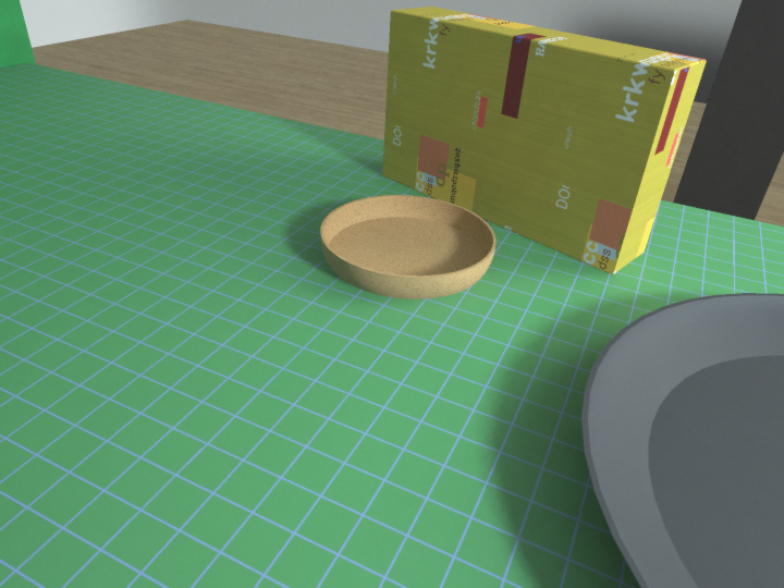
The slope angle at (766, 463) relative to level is 0°.
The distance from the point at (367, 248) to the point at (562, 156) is 13.5 cm.
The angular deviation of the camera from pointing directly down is 57°.
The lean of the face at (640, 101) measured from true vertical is 0°.
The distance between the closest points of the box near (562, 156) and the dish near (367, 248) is 2.6 cm.
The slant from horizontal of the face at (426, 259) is 0°.
